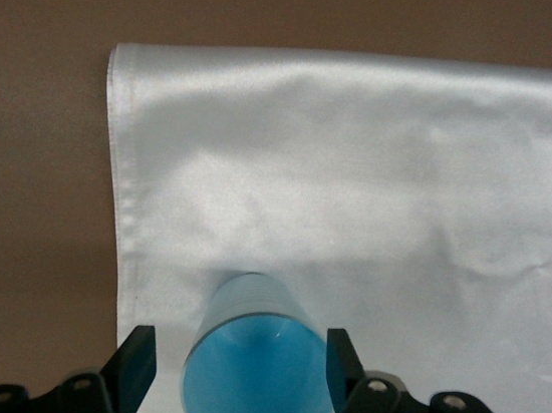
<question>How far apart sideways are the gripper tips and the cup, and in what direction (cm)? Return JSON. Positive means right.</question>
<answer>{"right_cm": 0.4}</answer>
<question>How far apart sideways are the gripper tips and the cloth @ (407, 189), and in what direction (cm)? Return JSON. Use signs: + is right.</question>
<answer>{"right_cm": 10.4}</answer>
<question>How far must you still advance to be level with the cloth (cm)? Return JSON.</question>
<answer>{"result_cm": 9.6}</answer>
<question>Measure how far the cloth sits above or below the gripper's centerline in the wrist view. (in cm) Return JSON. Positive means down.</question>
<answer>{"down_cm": -6.5}</answer>
